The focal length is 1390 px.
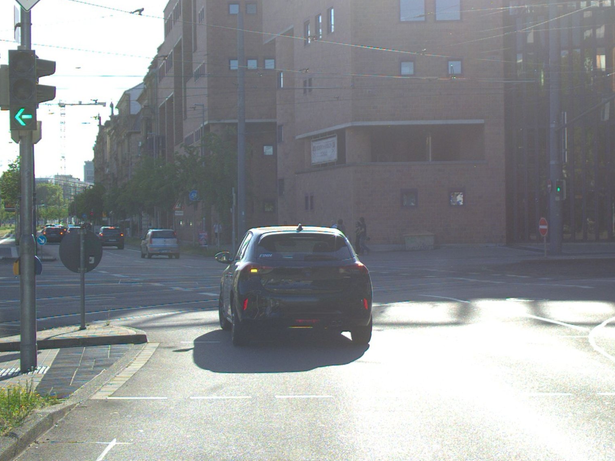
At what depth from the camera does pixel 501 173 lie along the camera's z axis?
7025 cm

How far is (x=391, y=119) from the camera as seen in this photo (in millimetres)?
70507

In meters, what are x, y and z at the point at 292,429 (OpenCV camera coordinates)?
(-0.11, 1.40, 9.83)

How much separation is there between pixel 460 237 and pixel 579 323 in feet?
165

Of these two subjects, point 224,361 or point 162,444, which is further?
point 224,361

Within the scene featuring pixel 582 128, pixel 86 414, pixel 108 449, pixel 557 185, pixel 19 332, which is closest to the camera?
pixel 108 449

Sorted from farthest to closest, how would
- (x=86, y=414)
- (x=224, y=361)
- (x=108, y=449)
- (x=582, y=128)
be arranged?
(x=582, y=128), (x=224, y=361), (x=86, y=414), (x=108, y=449)

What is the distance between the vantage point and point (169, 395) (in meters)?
11.7

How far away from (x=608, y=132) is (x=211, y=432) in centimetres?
6080

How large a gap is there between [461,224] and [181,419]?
2387 inches

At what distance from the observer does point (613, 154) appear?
6811cm

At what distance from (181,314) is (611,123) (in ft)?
158

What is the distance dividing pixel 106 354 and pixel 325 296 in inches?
102

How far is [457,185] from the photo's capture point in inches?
2771

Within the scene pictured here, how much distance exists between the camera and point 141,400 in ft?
37.5

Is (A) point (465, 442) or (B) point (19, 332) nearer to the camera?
(A) point (465, 442)

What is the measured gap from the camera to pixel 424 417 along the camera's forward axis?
34.9 feet

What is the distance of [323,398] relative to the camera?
38.1 feet

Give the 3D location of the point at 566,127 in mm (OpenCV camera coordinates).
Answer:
(11579, -4586, 62161)

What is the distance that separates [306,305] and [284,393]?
4310 mm

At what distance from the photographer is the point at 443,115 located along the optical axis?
231 feet

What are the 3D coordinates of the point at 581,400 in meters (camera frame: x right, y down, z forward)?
(2.28, 1.41, 11.57)

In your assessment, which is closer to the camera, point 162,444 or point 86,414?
point 162,444
